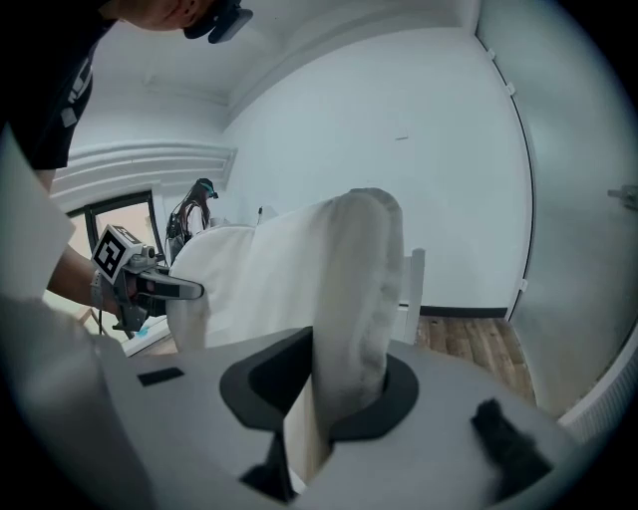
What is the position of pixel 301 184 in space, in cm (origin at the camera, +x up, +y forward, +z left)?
(69.4, 141.1, 18.2)

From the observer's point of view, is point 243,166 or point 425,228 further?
point 243,166

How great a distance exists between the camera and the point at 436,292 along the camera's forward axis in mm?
1060

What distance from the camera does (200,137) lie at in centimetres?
156.2

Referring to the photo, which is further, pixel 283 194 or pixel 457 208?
pixel 283 194

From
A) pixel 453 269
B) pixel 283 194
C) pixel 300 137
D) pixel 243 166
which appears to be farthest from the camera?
pixel 243 166

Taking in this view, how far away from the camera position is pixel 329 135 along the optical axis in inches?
43.94

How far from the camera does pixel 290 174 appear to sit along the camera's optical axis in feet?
4.719

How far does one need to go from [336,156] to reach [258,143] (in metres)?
1.109

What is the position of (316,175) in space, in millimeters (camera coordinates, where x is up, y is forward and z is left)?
(730, 1301, 31)

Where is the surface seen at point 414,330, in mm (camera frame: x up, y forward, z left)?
(-175, 292, -218)

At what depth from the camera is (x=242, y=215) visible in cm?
206.3

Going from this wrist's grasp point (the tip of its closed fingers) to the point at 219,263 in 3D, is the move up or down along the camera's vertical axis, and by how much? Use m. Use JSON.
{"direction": "up", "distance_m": 0.038}

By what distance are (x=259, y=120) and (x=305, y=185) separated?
1.162 m

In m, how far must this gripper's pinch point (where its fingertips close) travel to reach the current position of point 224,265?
0.181

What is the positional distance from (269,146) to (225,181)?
1.136m

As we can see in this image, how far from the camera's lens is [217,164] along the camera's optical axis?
1920 mm

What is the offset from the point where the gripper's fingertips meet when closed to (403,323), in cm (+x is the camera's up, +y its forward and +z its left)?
(-11.0, 20.5, -20.4)

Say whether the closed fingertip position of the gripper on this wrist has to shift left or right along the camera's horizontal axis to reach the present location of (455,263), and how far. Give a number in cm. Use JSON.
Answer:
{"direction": "right", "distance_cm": 103.8}

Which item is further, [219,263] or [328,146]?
[328,146]

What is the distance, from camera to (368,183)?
1097mm

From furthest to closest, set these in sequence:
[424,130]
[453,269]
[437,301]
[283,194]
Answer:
[283,194] > [437,301] > [453,269] > [424,130]

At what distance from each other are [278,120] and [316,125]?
0.540 meters

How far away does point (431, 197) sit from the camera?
888 millimetres

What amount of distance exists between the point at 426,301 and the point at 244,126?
296.9 centimetres

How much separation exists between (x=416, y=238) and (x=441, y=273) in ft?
1.169

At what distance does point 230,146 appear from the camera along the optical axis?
1670 millimetres
